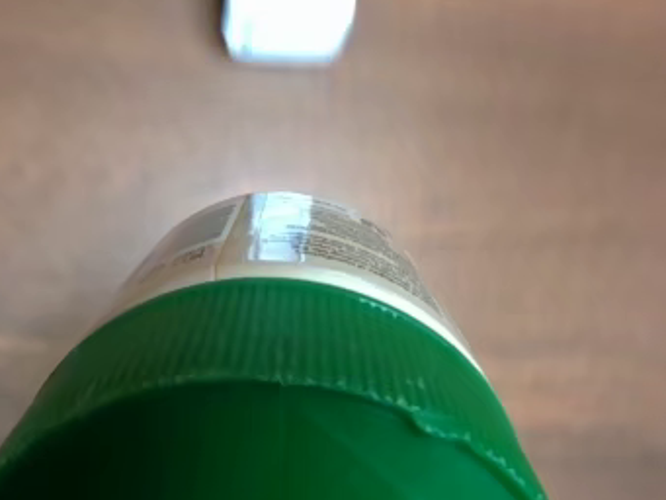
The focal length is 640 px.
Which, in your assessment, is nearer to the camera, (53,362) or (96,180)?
(53,362)

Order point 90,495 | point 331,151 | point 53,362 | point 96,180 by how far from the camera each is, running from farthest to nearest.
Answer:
point 331,151
point 96,180
point 53,362
point 90,495

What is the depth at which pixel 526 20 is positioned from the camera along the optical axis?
1.926 feet

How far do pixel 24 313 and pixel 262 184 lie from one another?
0.650 feet

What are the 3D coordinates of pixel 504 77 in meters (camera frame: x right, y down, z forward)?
(0.145, -0.147, 0.571)

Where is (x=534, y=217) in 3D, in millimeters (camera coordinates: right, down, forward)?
(168, -26, 559)

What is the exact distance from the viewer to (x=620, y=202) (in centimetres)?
58.8

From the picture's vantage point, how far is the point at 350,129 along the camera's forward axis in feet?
1.71

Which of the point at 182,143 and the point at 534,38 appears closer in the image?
the point at 182,143

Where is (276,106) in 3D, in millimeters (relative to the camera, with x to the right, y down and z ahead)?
(-46, -112, 503)

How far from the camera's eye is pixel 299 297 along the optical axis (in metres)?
0.08

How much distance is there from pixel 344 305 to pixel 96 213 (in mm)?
411

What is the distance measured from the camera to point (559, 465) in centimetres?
53.1

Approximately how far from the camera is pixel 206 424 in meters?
0.06

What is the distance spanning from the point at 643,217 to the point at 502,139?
0.15 meters

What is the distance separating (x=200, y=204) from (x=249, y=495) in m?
0.43

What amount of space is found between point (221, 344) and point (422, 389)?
2.1 centimetres

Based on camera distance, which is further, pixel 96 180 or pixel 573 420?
pixel 573 420

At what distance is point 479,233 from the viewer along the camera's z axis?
0.54 metres

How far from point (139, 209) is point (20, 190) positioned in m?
0.08

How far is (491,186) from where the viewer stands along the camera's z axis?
55.1 centimetres

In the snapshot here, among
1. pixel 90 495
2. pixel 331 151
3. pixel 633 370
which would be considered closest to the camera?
pixel 90 495

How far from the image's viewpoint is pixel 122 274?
44.8 centimetres
